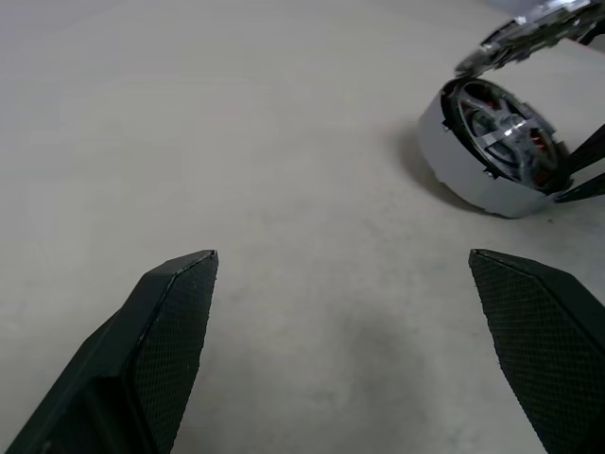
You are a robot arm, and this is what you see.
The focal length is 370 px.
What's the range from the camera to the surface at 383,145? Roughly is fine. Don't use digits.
Twenty-four centimetres
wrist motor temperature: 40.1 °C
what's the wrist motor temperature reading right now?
the wrist motor is reading 40.1 °c.
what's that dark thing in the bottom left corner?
it's one of the gripper's black fingers, with a textured inner face.
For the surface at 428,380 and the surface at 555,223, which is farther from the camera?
The surface at 555,223
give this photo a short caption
a robot gripper's view of a round mechanical part on a pale tabletop.
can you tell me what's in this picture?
a pale, mostly bare surface seen between two black gripper fingers, with a round whitish part holding a metallic spoked piece at the upper right, next to a shiny metal piece and some dark pointed tips.
